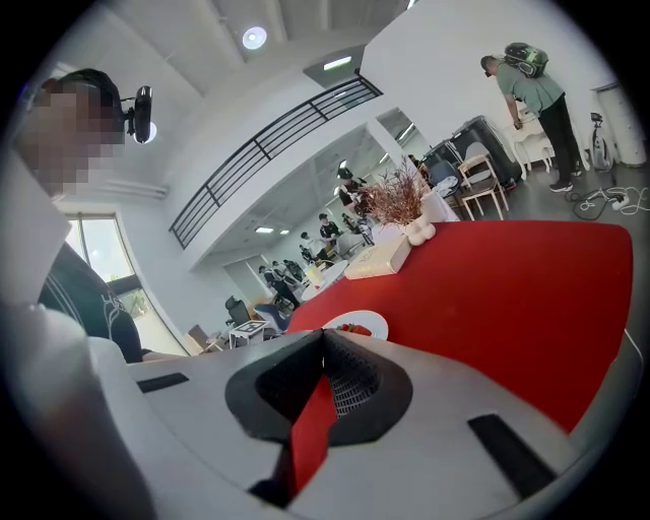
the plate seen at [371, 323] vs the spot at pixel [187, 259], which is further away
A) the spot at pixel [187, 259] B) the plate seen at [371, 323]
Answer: A
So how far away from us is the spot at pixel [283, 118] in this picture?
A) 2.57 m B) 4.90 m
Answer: A
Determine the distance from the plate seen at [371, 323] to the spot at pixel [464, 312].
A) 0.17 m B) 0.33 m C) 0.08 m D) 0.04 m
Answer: A
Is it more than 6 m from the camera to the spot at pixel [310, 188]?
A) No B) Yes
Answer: A
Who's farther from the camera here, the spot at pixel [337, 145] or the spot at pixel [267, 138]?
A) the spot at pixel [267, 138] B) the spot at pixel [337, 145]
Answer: B
